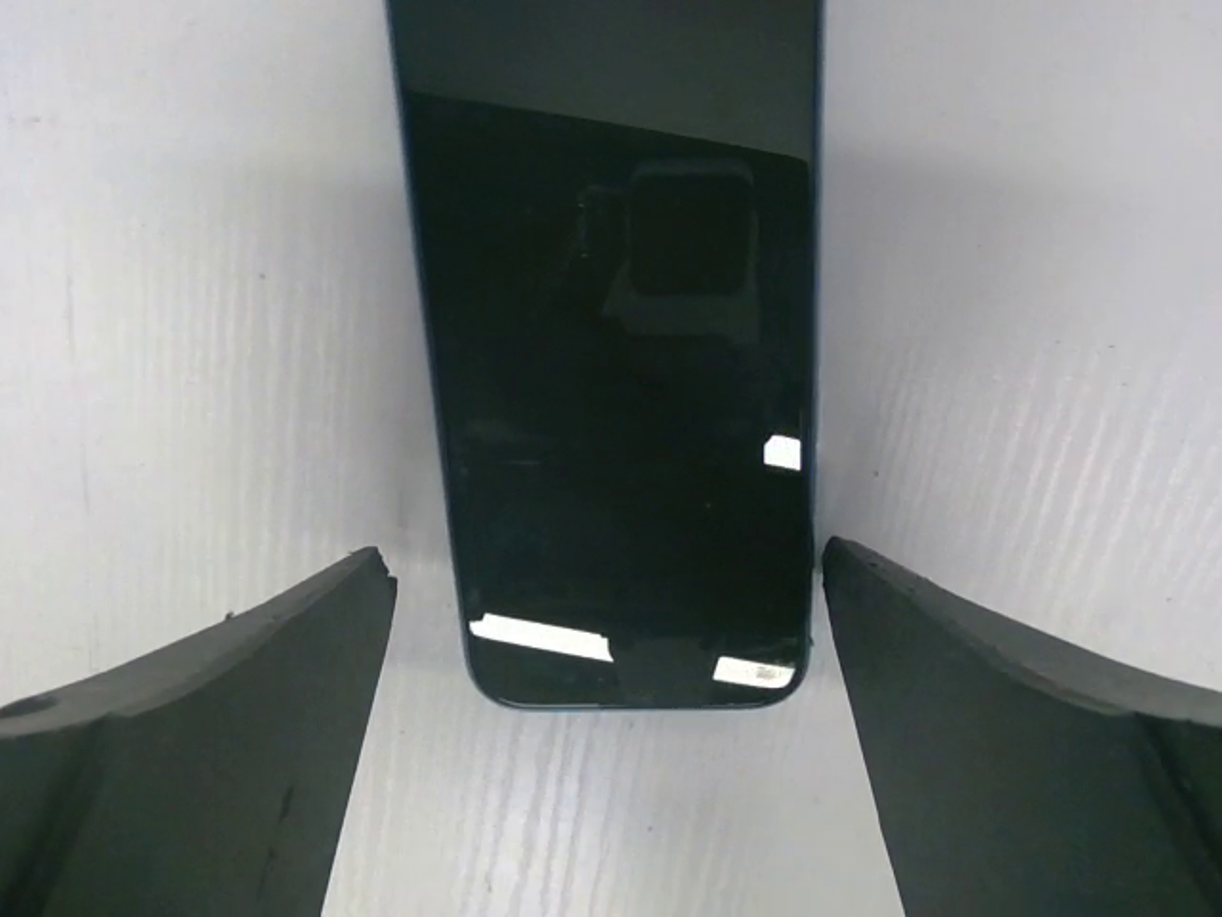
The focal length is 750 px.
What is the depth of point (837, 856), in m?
0.18
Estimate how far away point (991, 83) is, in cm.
12.3
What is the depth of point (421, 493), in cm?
15.5
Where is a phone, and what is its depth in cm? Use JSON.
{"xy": [611, 365], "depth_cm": 13.7}
